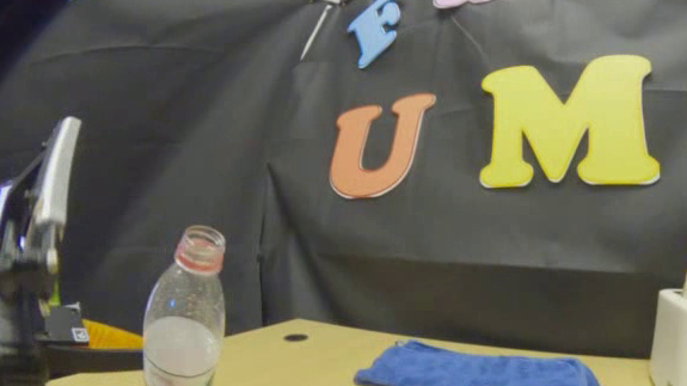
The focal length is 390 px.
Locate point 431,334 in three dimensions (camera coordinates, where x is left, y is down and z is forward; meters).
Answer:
(-0.179, 0.339, 0.739)

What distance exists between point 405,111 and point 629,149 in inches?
21.93

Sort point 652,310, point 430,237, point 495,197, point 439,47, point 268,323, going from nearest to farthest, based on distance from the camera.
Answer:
point 652,310, point 495,197, point 430,237, point 439,47, point 268,323

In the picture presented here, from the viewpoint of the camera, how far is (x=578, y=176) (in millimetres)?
579

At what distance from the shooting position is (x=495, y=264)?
25.75 inches

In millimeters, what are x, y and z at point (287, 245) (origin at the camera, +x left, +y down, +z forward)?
(174, 167, 1147)

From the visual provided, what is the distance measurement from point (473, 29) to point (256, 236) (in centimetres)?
90.9

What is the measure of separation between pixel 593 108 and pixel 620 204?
221 mm

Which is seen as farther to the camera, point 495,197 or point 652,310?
point 495,197

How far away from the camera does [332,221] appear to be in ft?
3.317

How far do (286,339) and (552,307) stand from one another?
56.3 centimetres

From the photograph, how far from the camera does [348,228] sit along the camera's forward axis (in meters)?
0.963

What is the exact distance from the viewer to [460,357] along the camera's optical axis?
1.716 ft

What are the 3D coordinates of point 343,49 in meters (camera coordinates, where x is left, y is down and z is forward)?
(0.056, -0.568, 1.266)

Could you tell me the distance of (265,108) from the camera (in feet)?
4.350

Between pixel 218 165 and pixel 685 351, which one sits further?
pixel 218 165

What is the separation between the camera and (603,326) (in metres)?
0.484

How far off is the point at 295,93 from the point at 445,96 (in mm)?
644

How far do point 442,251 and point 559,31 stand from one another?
612mm

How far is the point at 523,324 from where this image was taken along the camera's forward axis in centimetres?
59.5

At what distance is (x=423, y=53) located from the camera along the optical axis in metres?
0.976

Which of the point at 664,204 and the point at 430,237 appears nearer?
the point at 664,204

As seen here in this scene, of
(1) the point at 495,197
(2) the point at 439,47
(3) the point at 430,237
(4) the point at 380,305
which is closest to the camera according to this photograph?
(1) the point at 495,197
